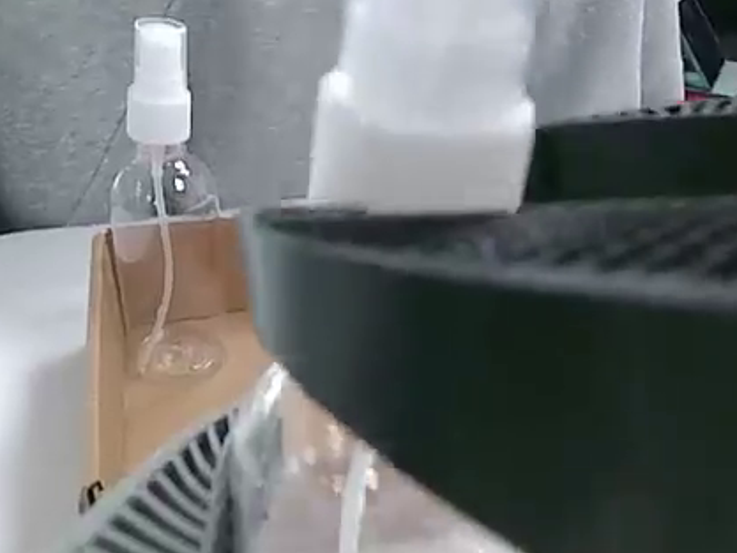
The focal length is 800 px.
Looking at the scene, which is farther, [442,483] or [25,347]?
[25,347]

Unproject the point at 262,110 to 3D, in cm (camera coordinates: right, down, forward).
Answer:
(-6.1, -9.5, 45.2)

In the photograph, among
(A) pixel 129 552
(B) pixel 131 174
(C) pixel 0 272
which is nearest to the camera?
(A) pixel 129 552

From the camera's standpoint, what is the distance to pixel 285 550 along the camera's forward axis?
0.308 feet

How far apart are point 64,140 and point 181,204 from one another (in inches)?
6.41

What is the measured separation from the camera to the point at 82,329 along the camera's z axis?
1.207 ft

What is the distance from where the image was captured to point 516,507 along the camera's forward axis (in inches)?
2.27

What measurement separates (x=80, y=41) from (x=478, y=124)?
38.3 cm

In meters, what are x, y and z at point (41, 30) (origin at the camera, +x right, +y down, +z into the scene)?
(-0.165, -0.124, 0.398)

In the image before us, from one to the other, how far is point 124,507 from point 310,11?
0.380 m

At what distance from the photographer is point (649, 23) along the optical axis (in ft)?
1.697

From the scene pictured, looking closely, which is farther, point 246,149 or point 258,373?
point 246,149

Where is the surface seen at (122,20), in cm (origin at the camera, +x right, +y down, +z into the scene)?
(-12.6, -13.1, 40.5)

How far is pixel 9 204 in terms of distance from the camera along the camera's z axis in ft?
1.463

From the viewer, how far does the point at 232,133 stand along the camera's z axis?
0.454 metres

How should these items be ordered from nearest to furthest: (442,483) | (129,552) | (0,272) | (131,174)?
1. (442,483)
2. (129,552)
3. (131,174)
4. (0,272)

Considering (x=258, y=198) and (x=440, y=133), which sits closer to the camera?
(x=440, y=133)

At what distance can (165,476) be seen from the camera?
9.7cm

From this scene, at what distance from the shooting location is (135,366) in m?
0.338

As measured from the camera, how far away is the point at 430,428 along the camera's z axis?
0.203ft

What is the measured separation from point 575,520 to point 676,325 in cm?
1.6

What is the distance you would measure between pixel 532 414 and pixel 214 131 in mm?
418
